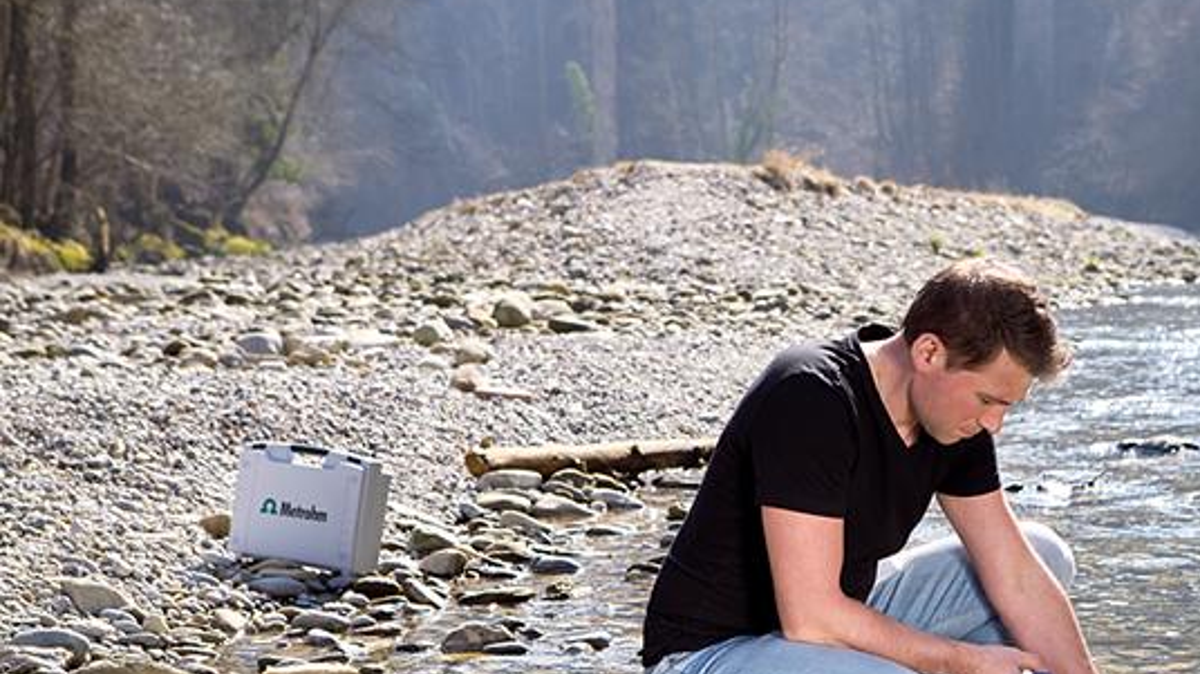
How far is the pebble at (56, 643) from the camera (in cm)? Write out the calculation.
Edges: (16, 634), (87, 659)
True span: about 20.2 cm
Apparent span = sqrt((87 - 16)^2 + (659 - 634)^2) = 75 px
Focal length: about 2030 px
Depth = focal length * true span / apparent span = 2030 * 20.2 / 75 = 546.7 cm
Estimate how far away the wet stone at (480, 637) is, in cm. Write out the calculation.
Edges: (441, 641), (512, 635)
True span: about 20.8 cm
Apparent span = sqrt((512 - 441)^2 + (641 - 635)^2) = 71 px
Depth = focal length * true span / apparent span = 2030 * 20.8 / 71 = 594.7 cm
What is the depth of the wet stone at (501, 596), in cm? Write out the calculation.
Edges: (456, 596), (536, 596)
True span: about 26.3 cm
Apparent span = 536 - 456 = 80 px
Depth = focal length * true span / apparent span = 2030 * 26.3 / 80 = 667.4 cm
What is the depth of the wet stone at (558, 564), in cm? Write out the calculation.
Edges: (530, 565), (581, 565)
True span: about 18.3 cm
Apparent span = 581 - 530 = 51 px
Depth = focal length * true span / apparent span = 2030 * 18.3 / 51 = 728.4 cm
